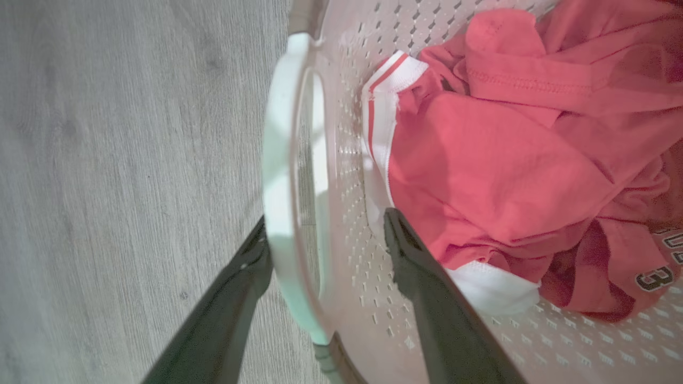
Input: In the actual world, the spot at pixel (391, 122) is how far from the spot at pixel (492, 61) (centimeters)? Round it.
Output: 7 centimeters
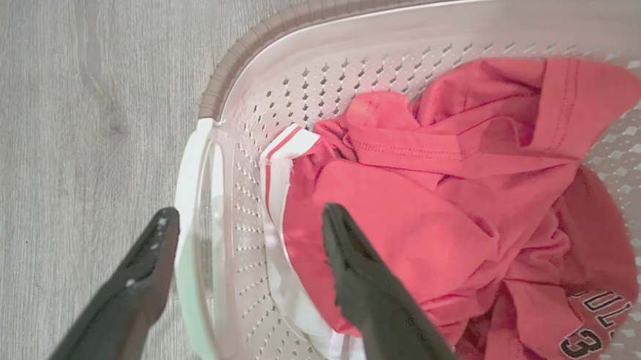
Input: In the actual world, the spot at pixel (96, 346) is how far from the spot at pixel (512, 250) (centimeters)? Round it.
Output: 26 centimeters
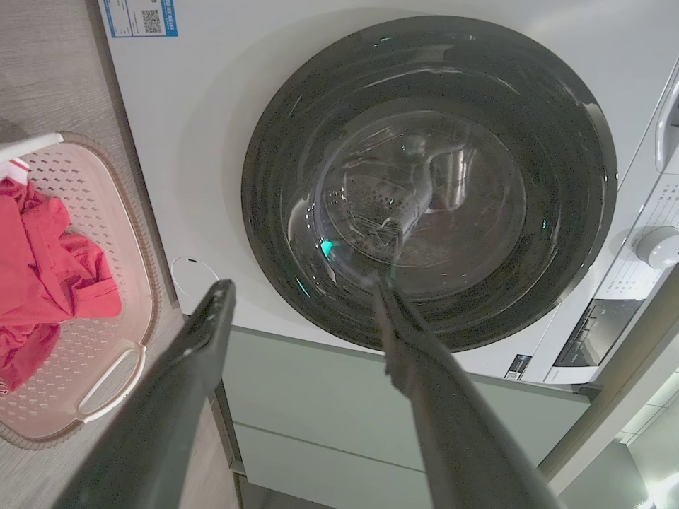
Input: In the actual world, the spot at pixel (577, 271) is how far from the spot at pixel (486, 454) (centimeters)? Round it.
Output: 50 centimeters
